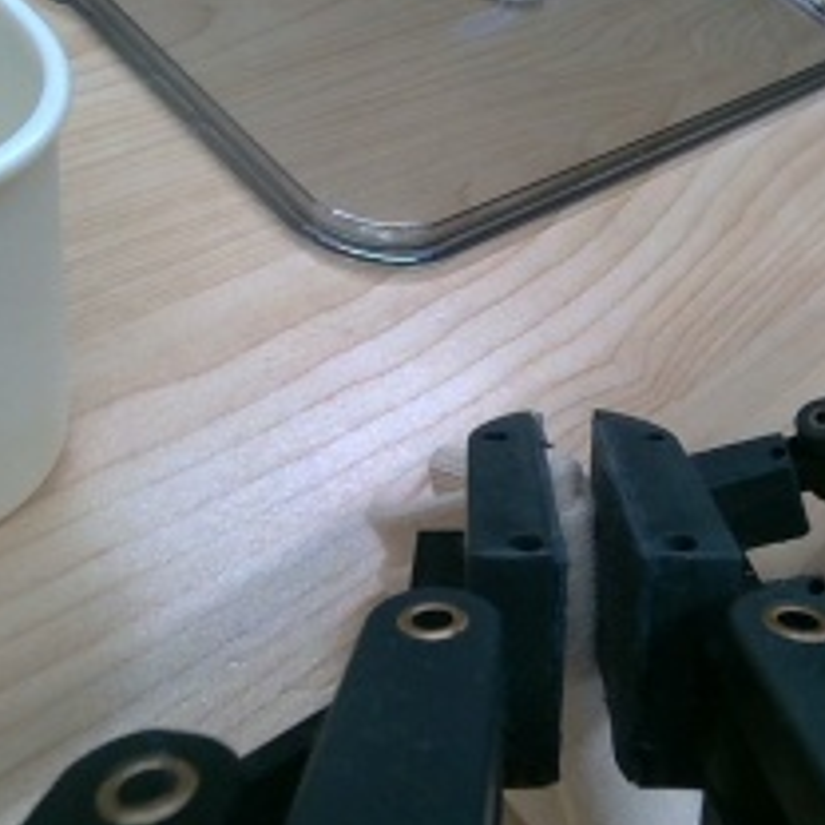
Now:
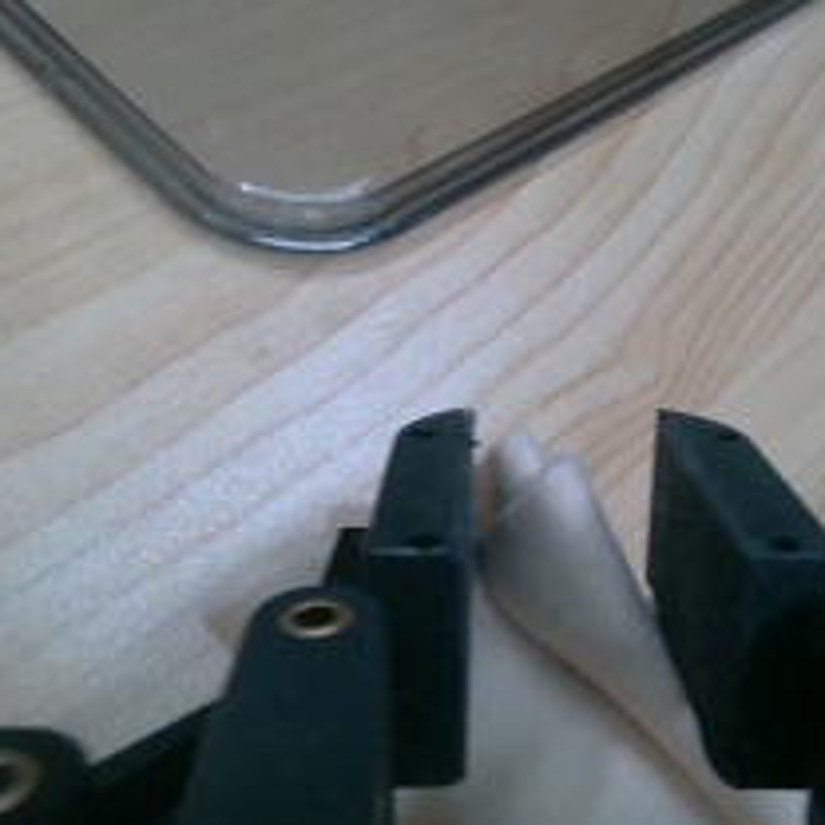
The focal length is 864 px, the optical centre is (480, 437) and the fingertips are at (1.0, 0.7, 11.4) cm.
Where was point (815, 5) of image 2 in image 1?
[788, 109]
